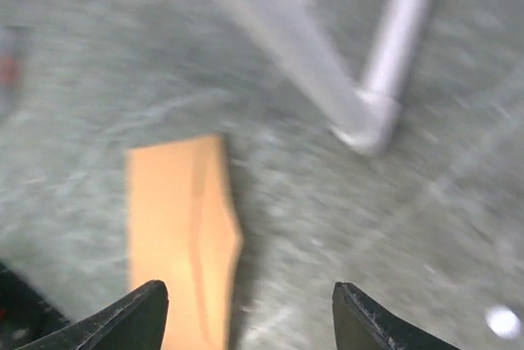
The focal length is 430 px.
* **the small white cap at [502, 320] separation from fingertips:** 0.260 meters
